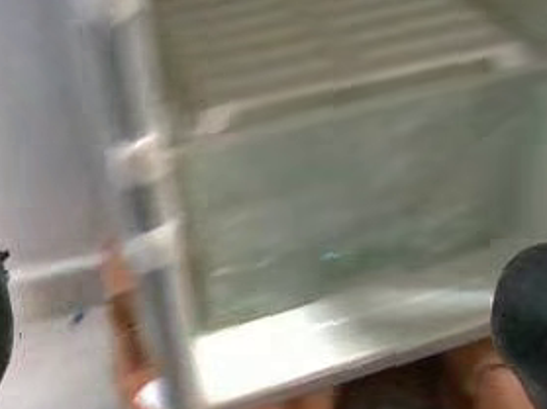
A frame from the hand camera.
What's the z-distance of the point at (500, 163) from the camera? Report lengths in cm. 81.2 cm.
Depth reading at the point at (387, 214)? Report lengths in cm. 80.3 cm.
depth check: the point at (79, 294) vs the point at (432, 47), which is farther The point at (79, 294).
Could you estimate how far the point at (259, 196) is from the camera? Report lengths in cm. 73.2 cm.
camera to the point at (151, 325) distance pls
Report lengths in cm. 66.1 cm.
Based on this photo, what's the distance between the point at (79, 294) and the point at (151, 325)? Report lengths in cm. 49.8 cm.
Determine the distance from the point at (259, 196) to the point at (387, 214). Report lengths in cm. 14.4 cm.
